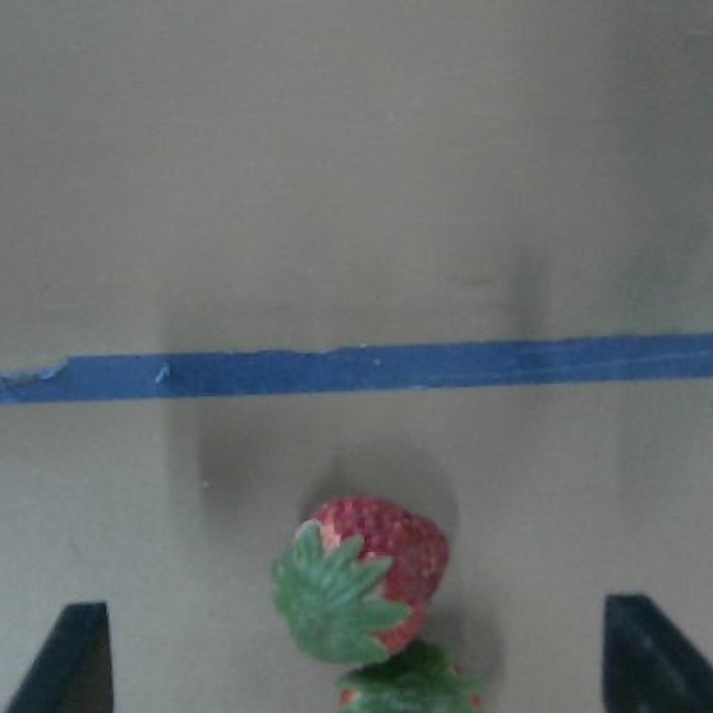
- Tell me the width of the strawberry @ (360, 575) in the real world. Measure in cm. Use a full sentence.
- A grasp on the strawberry @ (360, 575) requires a jaw opening of about 3.0cm.
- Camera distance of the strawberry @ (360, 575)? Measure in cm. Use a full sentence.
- The z-distance from the camera to the strawberry @ (360, 575) is 15.6cm.
